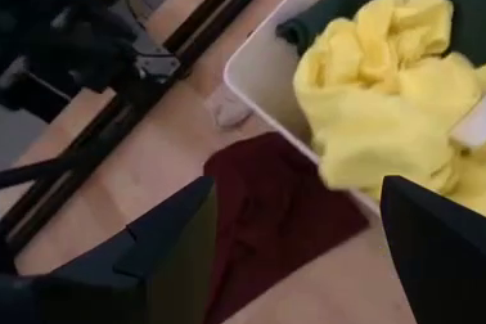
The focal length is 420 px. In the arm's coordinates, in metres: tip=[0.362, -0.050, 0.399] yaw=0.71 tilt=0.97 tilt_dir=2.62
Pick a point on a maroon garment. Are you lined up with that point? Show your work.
Maroon garment: at (286, 220)
Spot straight below the gripper: (440, 322)
Offset right in the picture ~ -0.154 m
Offset up in the picture ~ 0.120 m
Picture right, in the arm's axes = (cos(yaw), sin(yaw)) = (cos(0.71), sin(0.71)) = (0.758, 0.652)
Picture up, in the arm's axes = (-sin(yaw), cos(yaw)) = (-0.652, 0.758)
Move = offset right * picture right + offset up * picture up = -0.154 * (0.758, 0.652) + 0.120 * (-0.652, 0.758) = (-0.195, -0.009) m
Target = tip + move = (0.362, -0.050) + (-0.195, -0.009) = (0.167, -0.059) m
Distance to move = sqrt((-0.195)**2 + (-0.009)**2) = 0.195 m
Lined up (within 0.02 m)? 0.195 >= 0.02, so no
